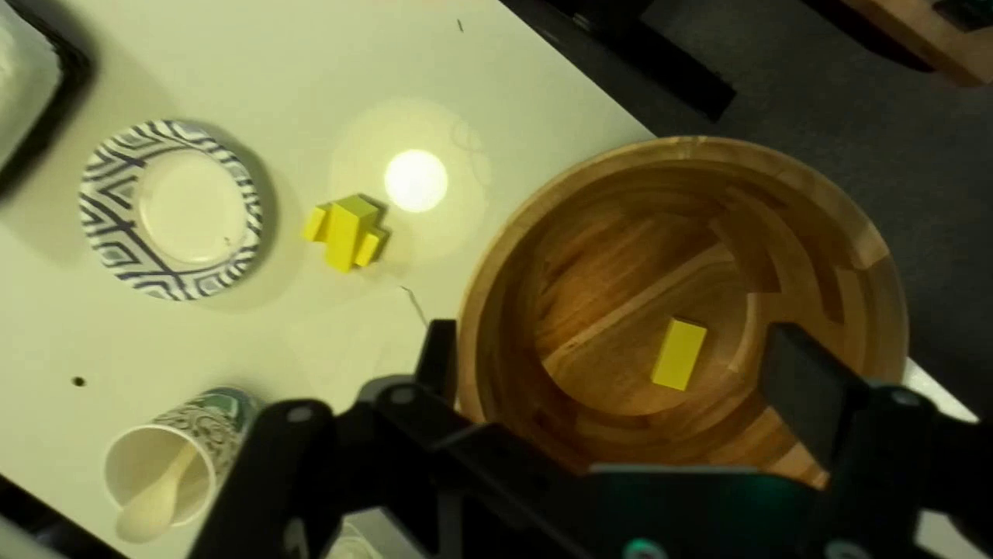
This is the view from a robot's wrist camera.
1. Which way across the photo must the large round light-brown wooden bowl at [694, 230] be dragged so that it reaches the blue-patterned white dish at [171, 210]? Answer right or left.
left
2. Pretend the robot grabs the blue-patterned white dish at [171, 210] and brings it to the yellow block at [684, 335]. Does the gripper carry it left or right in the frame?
right
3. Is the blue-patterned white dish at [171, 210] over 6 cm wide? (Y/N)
Y
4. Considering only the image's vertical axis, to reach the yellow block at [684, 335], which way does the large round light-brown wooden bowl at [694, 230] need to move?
down
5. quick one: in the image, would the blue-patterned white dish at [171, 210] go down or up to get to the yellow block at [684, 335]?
down
